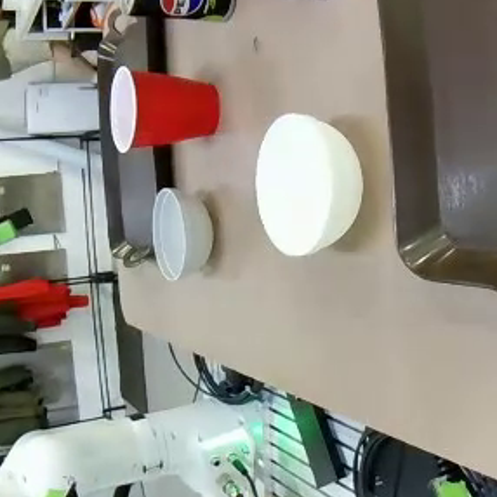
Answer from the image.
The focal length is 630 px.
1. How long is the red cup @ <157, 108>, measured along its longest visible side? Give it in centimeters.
12.5
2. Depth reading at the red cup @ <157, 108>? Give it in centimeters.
64.2
